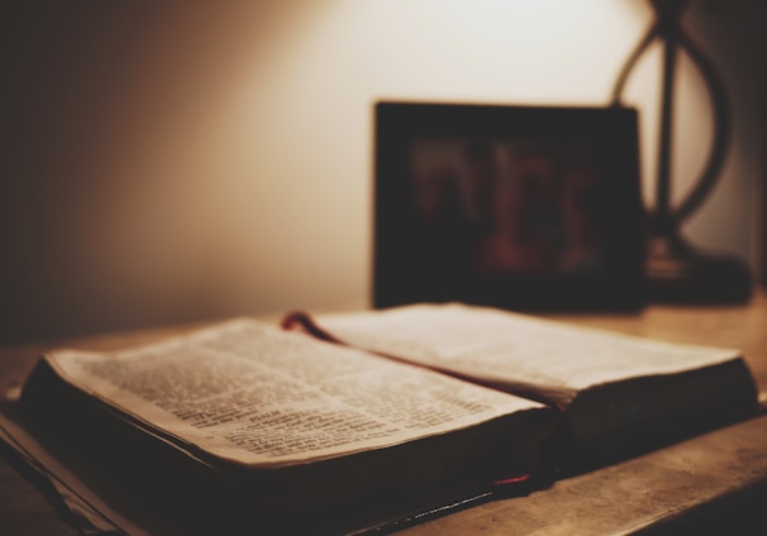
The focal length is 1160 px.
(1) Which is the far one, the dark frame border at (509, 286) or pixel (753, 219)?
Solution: pixel (753, 219)
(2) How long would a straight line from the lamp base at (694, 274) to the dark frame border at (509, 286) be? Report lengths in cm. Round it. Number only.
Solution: 16
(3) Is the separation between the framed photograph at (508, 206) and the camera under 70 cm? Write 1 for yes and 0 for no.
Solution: 0
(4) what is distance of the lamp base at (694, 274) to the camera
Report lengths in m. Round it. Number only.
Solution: 0.93
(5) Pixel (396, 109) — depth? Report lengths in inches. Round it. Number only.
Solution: 34
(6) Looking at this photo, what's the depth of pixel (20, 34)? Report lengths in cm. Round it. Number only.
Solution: 78
